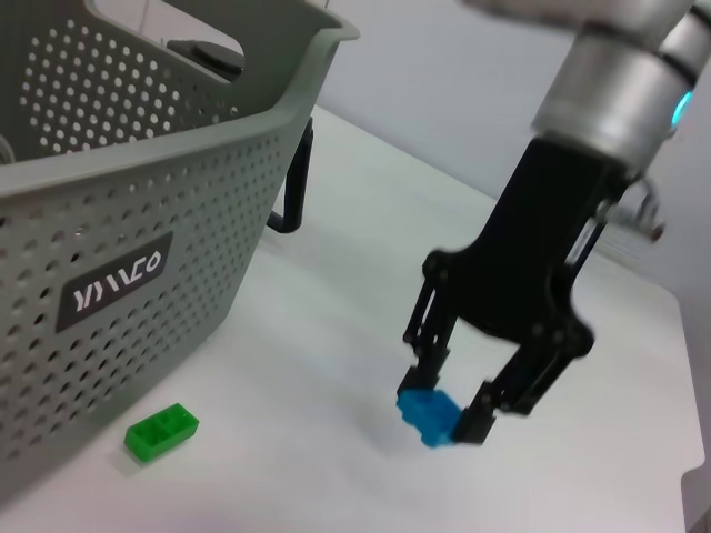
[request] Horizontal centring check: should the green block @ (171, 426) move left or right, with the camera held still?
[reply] right
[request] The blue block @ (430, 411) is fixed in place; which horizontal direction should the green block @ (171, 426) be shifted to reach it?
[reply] right
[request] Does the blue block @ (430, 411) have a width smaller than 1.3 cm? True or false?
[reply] false
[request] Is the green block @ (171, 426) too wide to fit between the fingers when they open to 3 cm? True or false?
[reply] false
